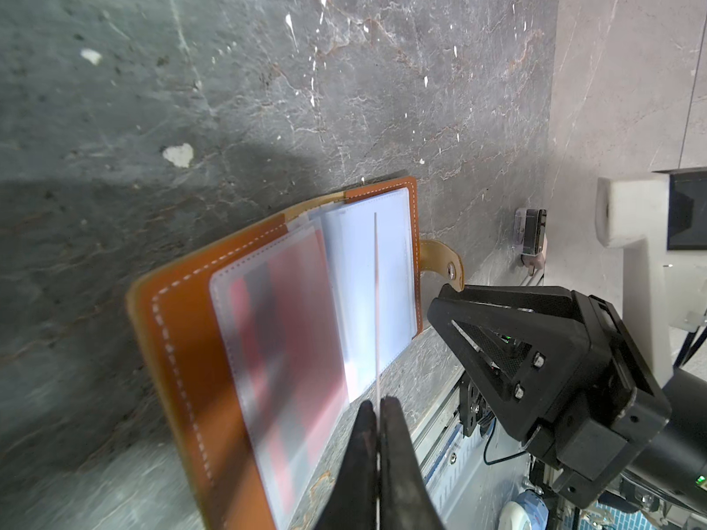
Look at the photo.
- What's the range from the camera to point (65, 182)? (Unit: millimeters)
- 80 mm.
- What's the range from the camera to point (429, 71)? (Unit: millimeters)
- 186 mm.
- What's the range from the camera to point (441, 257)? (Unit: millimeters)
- 179 mm.
